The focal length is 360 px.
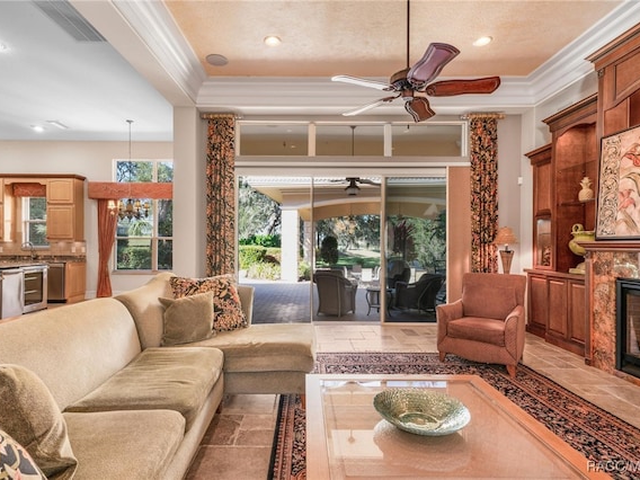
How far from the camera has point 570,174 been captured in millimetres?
4605

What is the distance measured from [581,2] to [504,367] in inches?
140

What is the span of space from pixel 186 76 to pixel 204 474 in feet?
13.9

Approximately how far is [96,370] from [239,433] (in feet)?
3.32

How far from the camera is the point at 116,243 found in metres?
7.78

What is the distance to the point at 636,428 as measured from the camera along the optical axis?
2.51 meters

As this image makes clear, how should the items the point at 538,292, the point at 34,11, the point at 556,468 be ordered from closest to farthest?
the point at 556,468 → the point at 34,11 → the point at 538,292

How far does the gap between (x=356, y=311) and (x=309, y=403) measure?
3.95 m

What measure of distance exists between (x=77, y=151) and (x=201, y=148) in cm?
425

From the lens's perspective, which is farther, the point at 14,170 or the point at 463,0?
the point at 14,170

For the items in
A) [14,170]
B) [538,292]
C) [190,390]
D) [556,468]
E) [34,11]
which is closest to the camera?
[556,468]

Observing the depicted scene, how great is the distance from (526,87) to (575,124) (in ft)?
3.45

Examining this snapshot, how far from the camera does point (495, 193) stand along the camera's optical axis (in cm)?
543

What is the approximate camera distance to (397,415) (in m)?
1.78

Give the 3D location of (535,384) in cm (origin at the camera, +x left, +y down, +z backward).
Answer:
(-190, 128, -326)

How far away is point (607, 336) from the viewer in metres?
3.57

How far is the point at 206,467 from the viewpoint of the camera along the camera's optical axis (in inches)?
80.6

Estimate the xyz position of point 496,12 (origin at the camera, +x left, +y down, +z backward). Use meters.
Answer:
(-1.71, -2.20, -3.58)

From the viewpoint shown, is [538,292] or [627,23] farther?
[538,292]

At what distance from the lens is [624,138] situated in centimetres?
343

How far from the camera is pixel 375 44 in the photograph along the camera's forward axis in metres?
4.12

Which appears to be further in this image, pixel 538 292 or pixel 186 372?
pixel 538 292

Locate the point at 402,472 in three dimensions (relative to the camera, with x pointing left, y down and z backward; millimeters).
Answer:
(-315, 890, -1397)
